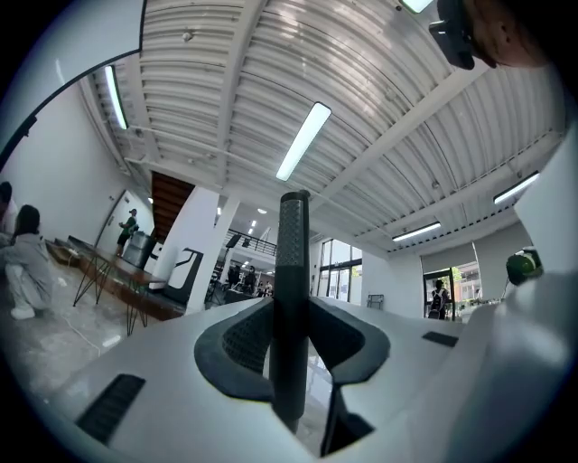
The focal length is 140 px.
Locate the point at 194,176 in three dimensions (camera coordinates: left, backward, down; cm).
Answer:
(202.4, -244.7, -113.8)

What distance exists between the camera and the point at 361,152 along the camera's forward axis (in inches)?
66.52

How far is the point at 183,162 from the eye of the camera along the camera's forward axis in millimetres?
2368

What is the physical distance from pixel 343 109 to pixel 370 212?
2231 millimetres

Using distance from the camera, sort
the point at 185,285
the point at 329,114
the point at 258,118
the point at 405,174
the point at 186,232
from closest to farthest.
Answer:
the point at 329,114 < the point at 258,118 < the point at 405,174 < the point at 185,285 < the point at 186,232

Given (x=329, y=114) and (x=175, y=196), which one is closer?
(x=329, y=114)

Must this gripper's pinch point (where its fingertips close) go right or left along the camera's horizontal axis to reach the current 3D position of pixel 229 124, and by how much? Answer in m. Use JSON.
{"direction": "left", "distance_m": 0.884}

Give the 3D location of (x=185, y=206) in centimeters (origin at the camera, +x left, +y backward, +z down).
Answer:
(218.8, -243.7, -50.0)

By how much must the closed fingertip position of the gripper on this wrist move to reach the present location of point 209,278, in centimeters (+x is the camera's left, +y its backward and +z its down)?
(139.4, -198.7, 78.3)

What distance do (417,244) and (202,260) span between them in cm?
600.0

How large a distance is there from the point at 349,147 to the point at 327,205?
1.432 metres

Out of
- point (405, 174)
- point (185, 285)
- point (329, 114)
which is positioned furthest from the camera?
point (185, 285)

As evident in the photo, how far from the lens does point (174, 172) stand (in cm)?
230.6

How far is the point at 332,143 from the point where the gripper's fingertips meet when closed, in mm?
2105

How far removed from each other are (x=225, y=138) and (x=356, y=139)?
6.194ft

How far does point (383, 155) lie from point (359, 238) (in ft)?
8.873

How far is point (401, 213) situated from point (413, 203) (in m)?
0.394

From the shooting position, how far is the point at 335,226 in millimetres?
3682

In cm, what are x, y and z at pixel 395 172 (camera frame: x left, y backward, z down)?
(-168.7, -179.7, -94.1)

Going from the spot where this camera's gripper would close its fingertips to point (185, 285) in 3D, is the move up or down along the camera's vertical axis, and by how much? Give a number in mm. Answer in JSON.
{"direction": "down", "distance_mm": 977}

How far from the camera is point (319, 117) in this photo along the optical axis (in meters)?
1.149

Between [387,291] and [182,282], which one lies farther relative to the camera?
[387,291]

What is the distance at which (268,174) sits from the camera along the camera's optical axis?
248.1 cm

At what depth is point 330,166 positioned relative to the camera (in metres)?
2.058

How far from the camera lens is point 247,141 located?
1.882m

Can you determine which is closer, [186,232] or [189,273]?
[189,273]

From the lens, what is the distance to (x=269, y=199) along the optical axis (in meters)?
3.030
